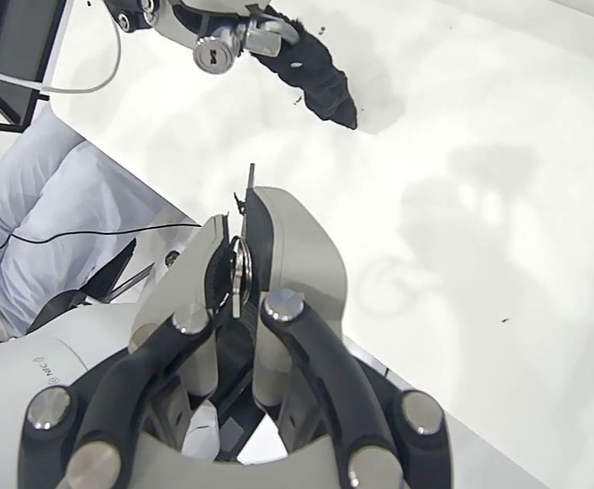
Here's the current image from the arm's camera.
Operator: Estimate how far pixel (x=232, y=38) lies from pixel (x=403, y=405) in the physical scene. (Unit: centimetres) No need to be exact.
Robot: 15 cm.
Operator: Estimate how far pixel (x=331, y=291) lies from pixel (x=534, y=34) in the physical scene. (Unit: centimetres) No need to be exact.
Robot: 38 cm.
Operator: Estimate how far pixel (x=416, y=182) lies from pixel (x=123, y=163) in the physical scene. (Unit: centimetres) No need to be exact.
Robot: 44 cm.
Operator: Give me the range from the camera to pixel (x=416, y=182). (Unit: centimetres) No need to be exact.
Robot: 40 cm.
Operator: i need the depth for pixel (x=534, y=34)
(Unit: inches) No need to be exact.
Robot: 13 in.
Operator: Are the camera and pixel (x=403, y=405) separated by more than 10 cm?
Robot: No.
